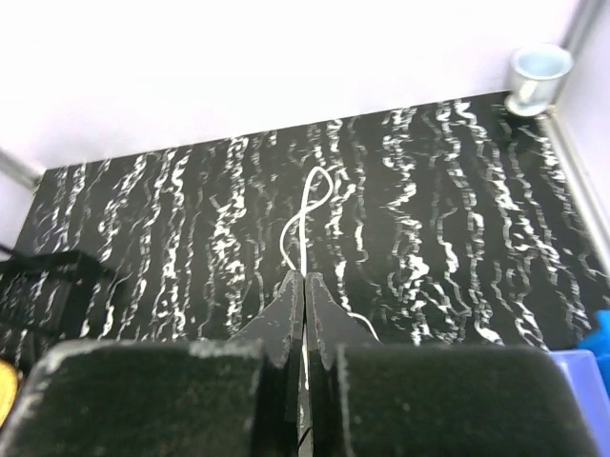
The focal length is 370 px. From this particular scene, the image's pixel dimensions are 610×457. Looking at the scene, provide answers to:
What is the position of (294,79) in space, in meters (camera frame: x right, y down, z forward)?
(-0.028, -0.289, 0.703)

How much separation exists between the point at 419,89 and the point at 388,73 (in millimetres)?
79

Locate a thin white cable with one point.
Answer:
[301, 219]

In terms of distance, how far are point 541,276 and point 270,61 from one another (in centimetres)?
57.0

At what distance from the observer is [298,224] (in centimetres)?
68.3

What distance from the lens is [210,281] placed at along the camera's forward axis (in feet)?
2.183

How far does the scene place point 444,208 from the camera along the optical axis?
63.6 centimetres

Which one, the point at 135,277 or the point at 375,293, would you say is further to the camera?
the point at 135,277

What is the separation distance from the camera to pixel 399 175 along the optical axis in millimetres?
687

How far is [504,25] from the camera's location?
0.612m

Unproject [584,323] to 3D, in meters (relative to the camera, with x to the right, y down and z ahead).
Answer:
(0.380, 0.125, 0.508)

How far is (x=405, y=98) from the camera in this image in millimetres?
747

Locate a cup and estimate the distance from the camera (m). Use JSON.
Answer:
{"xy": [538, 71], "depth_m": 0.642}

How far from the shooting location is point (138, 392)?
0.032 metres

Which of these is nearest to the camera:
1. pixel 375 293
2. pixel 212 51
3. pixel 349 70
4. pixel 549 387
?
pixel 549 387

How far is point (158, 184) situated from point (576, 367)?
795mm

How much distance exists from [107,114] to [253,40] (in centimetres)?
36.1

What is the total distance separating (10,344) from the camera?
69.1cm
